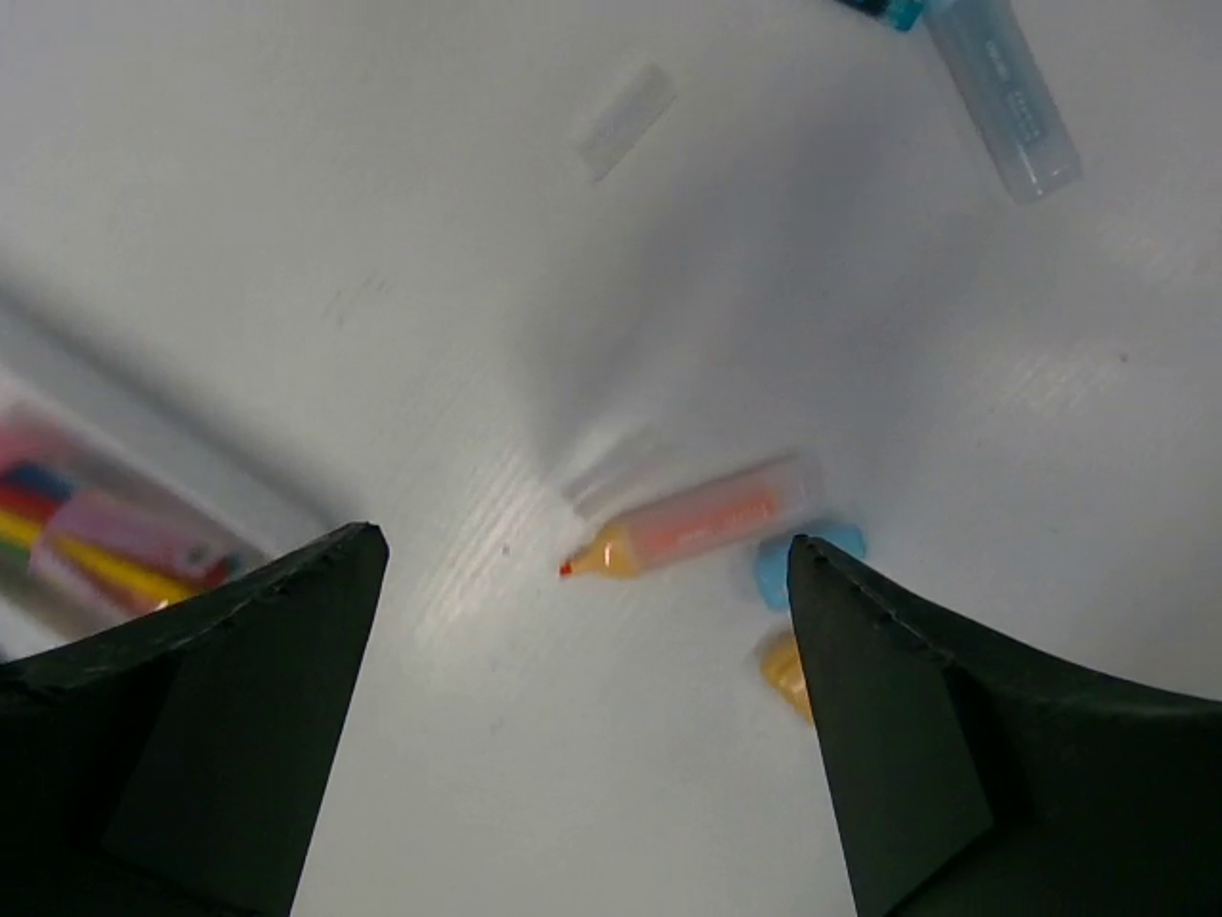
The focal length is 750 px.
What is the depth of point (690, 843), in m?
0.319
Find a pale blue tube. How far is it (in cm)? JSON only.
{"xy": [978, 37], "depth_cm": 25.6}
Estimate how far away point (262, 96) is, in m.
0.279
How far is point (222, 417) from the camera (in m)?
0.299
